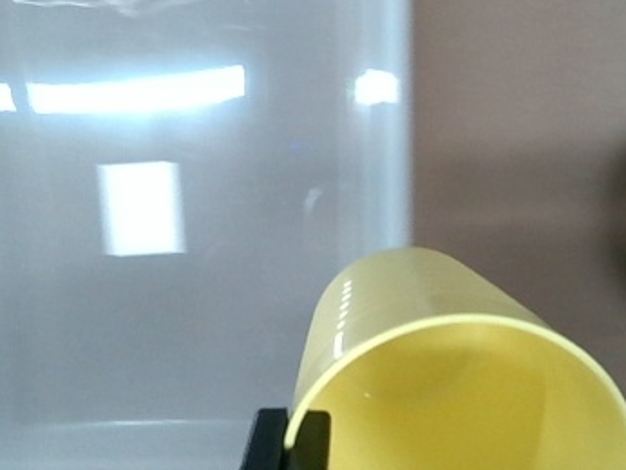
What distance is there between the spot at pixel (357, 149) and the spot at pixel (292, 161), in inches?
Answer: Estimated: 1.3 in.
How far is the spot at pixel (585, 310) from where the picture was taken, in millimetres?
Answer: It's 363 mm away.
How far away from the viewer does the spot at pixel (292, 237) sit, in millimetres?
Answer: About 357 mm.
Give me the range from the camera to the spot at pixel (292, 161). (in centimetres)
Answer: Maybe 35.1 cm.
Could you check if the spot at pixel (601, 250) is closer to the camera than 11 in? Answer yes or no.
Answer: No
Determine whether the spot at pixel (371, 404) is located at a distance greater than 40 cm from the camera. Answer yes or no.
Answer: No
